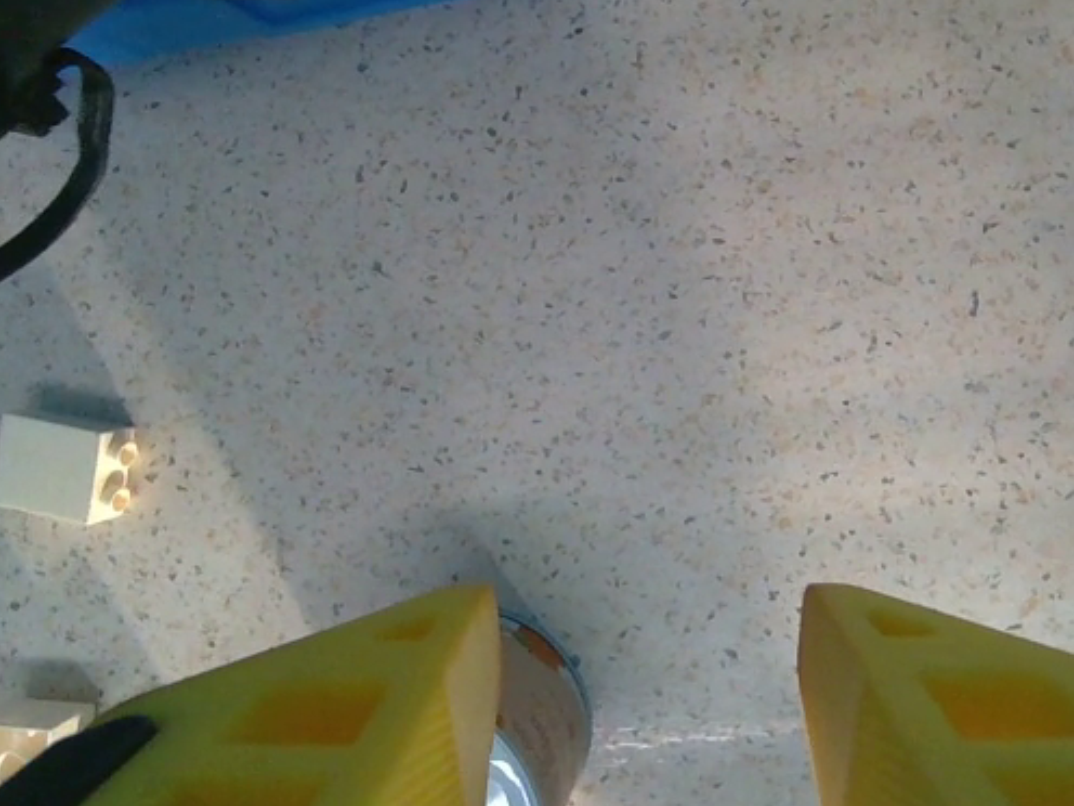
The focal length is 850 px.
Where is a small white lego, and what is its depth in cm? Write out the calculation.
Location: (61, 466)
Endpoints: (58, 517), (72, 420)
Apparent size = sqrt((72 - 58)^2 + (517 - 420)^2) = 98 px
True size ≈ 3.3 cm
Depth = focal length * true size / apparent size = 850 * 3.3 / 98 = 28.6 cm
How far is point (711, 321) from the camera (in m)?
0.27
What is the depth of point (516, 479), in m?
0.28
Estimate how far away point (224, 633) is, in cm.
28.9
